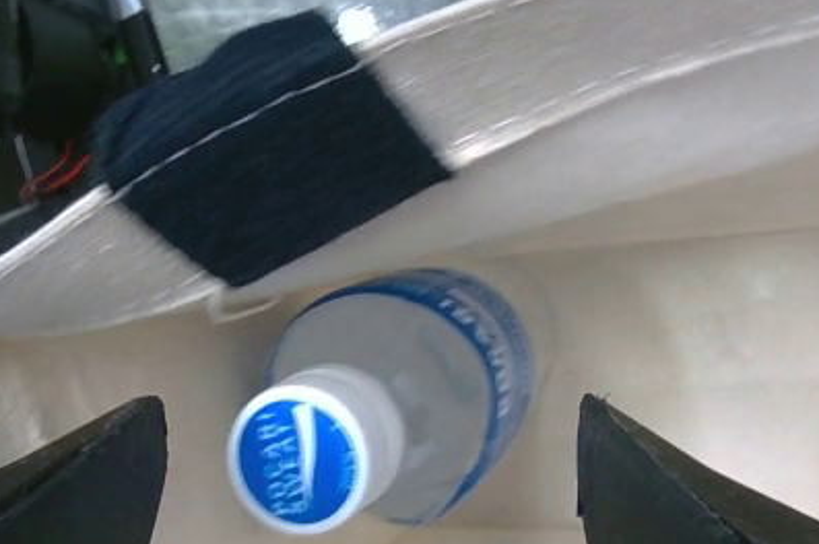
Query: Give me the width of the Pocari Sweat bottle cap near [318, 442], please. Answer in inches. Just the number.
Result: 1.4
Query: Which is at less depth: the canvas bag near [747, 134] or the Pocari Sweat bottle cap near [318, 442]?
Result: canvas bag
